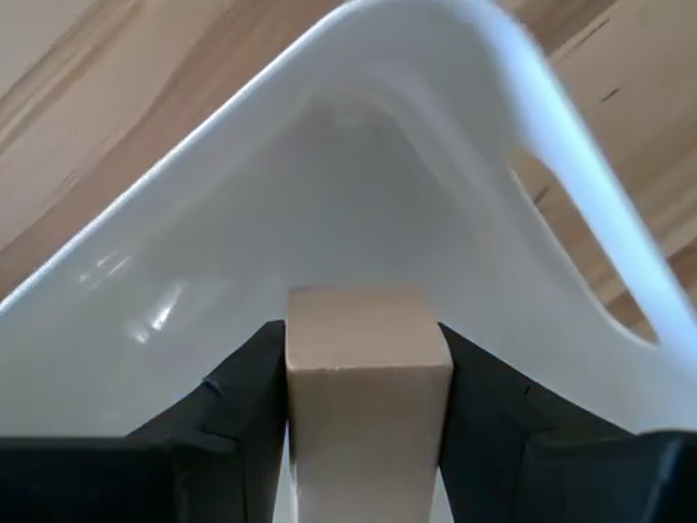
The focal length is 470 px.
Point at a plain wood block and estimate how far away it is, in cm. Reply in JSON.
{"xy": [366, 350], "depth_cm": 8.2}
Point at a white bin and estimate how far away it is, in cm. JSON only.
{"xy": [341, 183], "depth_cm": 15.7}
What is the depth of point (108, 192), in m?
0.15
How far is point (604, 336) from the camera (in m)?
0.18
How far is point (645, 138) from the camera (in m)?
0.16
